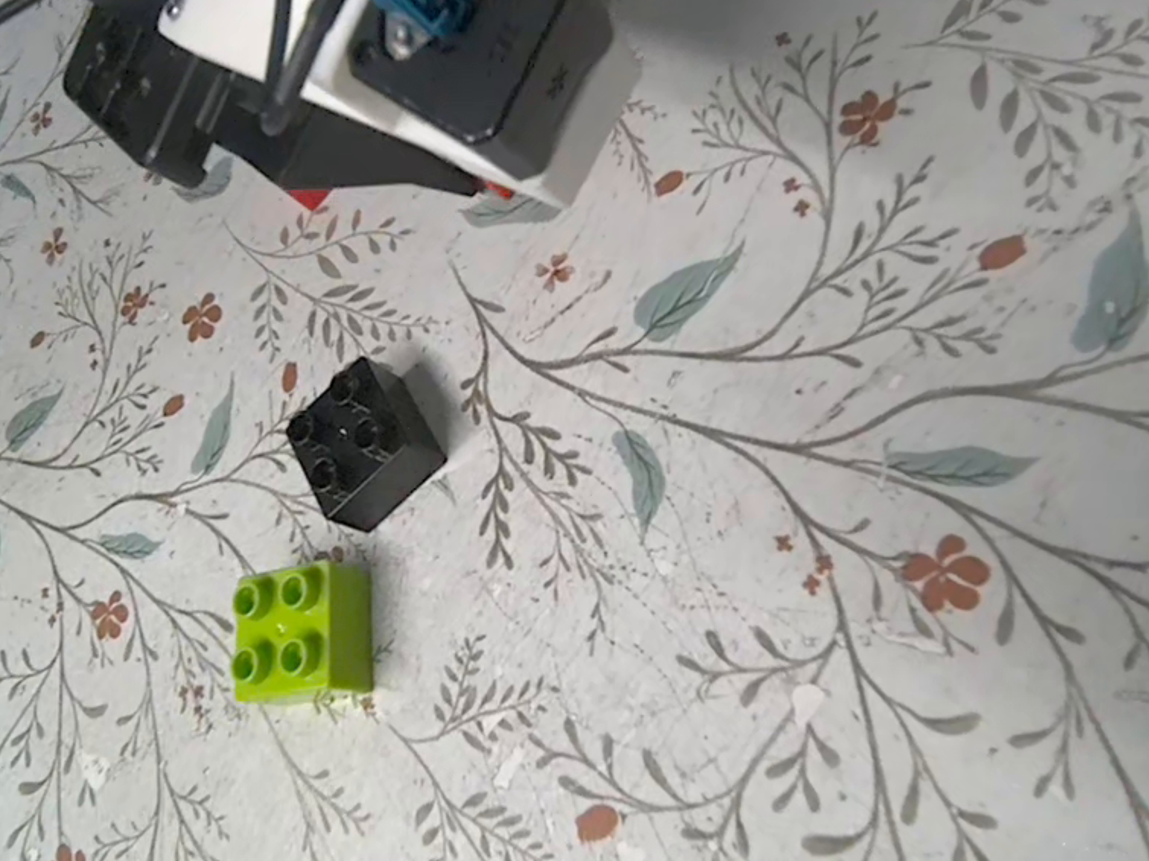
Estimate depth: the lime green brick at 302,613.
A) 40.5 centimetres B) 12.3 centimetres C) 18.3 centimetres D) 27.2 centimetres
D) 27.2 centimetres

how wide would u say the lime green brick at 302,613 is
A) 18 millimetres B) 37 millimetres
B) 37 millimetres

